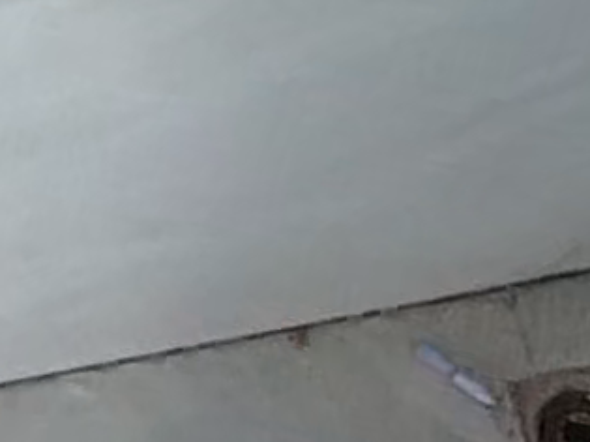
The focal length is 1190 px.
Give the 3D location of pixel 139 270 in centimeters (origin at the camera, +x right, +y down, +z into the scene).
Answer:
(-10.0, 3.2, 76.3)

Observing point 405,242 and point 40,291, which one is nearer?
point 40,291

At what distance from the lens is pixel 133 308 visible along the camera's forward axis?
0.843m

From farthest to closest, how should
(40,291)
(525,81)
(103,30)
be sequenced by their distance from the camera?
(40,291), (525,81), (103,30)

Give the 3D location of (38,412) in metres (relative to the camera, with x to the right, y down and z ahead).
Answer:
(-0.207, 0.155, 0.946)

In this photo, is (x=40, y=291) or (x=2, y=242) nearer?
(x=2, y=242)

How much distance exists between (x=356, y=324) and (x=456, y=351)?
0.083 m

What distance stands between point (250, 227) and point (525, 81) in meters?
0.202

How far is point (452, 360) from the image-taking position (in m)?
0.988

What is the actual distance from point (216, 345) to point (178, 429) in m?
0.076

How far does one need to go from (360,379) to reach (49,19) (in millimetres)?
584

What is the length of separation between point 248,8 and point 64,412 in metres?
0.555

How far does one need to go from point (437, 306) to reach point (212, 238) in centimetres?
30.9

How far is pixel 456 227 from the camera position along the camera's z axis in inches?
33.33

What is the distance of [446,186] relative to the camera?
0.755 m

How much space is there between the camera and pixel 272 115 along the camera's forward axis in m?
0.584

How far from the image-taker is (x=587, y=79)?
0.639 m

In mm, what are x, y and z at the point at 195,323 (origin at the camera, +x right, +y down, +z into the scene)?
(-77, 79, 919)

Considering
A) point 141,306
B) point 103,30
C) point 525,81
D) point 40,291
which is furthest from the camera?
point 141,306

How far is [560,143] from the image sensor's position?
2.373 ft

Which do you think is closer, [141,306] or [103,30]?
[103,30]

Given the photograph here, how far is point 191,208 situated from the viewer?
0.685 m

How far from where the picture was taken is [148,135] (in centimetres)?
56.5
